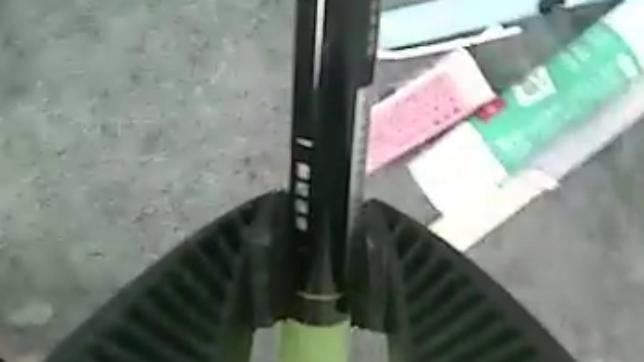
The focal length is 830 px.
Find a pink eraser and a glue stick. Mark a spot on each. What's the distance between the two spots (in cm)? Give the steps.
Pink eraser: at (450, 91), depth ≈ 23.2 cm
Glue stick: at (631, 43), depth ≈ 23.5 cm
Offset in the image plane ≈ 5.3 cm
Depth offset = 23.5 − 23.2 = 0.3 cm
Total distance = √(offset in the image plane² + depth offset²) = √(5.3² + 0.3²) = 5.3 cm
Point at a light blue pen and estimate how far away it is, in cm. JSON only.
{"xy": [470, 17], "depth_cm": 23.8}
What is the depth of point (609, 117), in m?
0.24
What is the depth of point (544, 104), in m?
0.23
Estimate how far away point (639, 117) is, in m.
0.25
